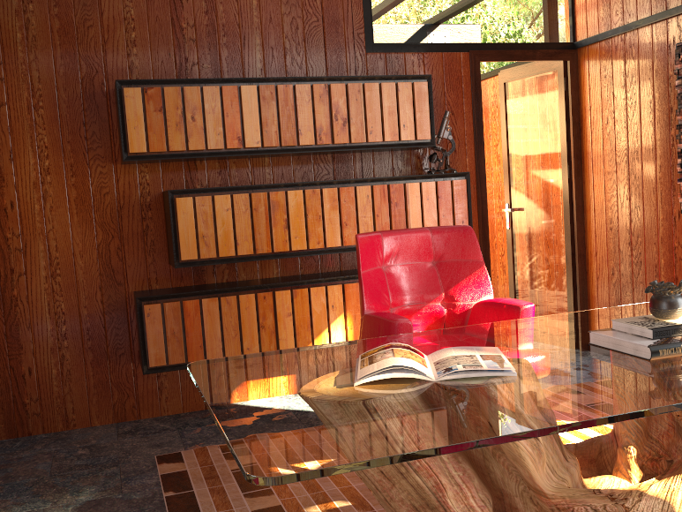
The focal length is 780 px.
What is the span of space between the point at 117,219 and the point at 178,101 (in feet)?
2.36

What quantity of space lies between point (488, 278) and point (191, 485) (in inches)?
59.2

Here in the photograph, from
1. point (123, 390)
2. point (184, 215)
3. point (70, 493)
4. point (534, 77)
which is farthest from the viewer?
point (534, 77)

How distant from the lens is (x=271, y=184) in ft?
13.3

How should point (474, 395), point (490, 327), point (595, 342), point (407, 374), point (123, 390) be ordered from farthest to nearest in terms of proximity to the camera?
point (123, 390) → point (490, 327) → point (595, 342) → point (407, 374) → point (474, 395)

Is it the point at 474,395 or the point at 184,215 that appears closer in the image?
the point at 474,395

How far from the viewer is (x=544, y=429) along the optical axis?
1.57 m

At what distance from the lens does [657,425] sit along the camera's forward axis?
2.32 meters

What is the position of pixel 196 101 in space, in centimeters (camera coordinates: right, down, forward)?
(-71, -76, 390)

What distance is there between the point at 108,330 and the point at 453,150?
6.98 feet

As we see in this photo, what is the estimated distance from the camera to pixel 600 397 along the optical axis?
175 cm

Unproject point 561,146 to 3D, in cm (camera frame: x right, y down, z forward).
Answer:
(142, -70, 500)

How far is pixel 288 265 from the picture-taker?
441 centimetres

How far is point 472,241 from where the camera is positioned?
342 cm

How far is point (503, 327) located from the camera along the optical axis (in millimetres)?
2693

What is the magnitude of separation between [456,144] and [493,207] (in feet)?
5.09

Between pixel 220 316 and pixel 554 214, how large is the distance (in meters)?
2.38

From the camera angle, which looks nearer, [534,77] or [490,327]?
[490,327]

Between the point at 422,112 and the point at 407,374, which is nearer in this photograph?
the point at 407,374

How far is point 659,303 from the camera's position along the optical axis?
88.0 inches

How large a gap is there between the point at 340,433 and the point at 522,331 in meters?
1.14

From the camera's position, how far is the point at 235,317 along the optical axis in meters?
4.02

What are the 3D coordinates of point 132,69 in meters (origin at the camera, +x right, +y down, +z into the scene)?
(-1.08, -0.97, 4.11)
